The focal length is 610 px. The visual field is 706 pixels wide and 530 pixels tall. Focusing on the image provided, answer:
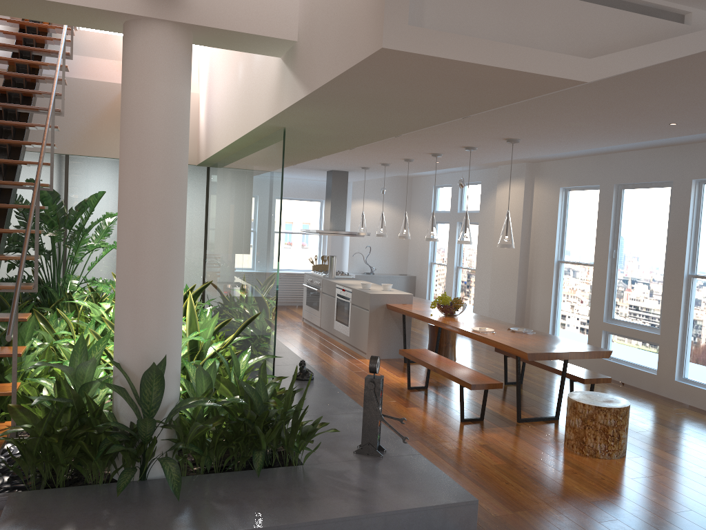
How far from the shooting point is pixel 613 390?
22.2 ft

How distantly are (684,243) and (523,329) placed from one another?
2031mm

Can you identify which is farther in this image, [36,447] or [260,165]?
[260,165]

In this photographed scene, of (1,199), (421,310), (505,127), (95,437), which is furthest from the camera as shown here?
(421,310)

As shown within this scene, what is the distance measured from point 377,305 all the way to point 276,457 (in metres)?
4.34

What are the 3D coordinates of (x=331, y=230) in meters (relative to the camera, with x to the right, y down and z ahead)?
(-0.34, -0.53, 9.56)

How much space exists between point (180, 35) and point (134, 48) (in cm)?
23

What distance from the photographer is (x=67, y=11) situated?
2.82 metres

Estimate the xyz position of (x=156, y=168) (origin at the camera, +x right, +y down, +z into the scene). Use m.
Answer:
(-0.94, -0.46, 2.92)

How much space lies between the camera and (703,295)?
6.30m

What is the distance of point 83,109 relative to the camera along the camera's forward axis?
6644 mm

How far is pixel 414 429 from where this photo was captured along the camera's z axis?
5.09 metres

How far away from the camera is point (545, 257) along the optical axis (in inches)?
336

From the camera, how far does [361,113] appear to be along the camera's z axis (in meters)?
3.30

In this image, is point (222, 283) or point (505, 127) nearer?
point (505, 127)

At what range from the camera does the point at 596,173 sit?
25.1 feet

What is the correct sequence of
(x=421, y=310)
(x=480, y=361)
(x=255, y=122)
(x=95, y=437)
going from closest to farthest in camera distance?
(x=95, y=437) < (x=255, y=122) < (x=421, y=310) < (x=480, y=361)

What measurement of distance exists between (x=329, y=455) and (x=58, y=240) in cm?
349

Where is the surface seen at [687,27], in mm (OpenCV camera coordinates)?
(1486, -1051, 2714)

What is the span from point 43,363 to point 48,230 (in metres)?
2.71

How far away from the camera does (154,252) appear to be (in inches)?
116

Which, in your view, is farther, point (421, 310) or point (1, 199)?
point (421, 310)

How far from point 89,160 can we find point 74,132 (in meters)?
0.33
